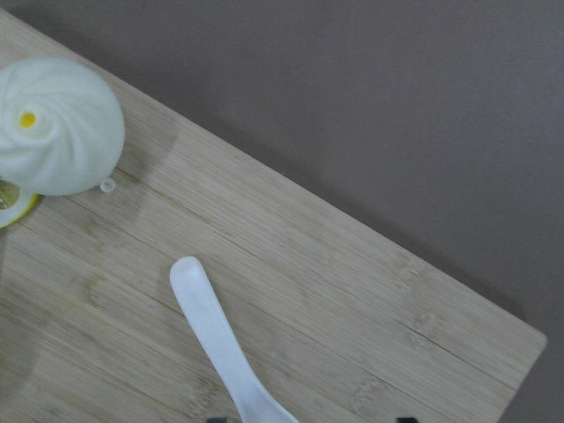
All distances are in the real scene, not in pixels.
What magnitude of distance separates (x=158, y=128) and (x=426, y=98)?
0.112 metres

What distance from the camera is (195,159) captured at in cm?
15.9

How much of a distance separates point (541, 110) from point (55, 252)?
0.210 metres

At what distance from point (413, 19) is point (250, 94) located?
0.248 feet

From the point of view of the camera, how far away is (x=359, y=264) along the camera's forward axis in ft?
0.537

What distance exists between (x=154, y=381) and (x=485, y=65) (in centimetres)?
19.0

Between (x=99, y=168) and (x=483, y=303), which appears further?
(x=483, y=303)

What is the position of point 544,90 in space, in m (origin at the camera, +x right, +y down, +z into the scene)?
(0.112, -0.053, 0.175)

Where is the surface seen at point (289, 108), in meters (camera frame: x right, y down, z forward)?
(0.003, -0.044, 0.173)

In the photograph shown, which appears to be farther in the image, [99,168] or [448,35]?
[448,35]

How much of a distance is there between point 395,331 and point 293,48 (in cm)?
12.4

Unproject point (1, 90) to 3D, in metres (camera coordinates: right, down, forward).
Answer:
(-0.083, -0.036, 0.120)

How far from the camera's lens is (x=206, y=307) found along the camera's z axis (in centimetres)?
15.5

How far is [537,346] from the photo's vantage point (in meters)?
0.167

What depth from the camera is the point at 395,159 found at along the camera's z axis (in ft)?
0.576

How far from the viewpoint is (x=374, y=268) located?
6.45 inches

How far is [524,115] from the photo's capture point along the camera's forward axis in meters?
0.176

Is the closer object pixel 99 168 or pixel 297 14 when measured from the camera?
pixel 99 168

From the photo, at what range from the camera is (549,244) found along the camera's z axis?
0.180 meters

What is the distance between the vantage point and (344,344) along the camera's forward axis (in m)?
0.166

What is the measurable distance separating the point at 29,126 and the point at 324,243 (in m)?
0.107
